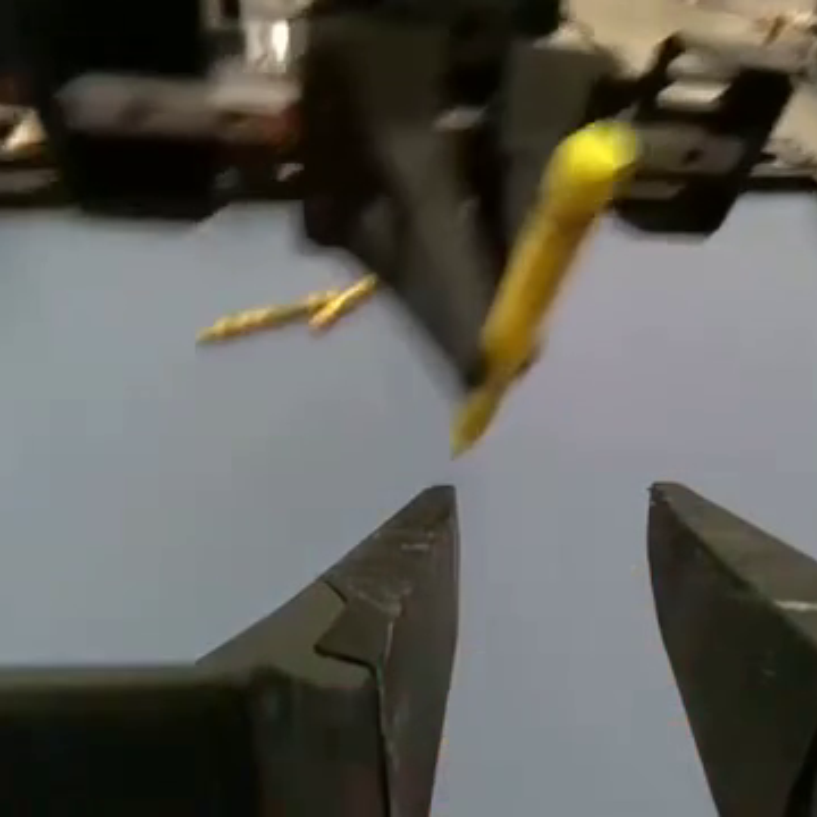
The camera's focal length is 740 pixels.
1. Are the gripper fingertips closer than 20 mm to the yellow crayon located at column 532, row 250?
No
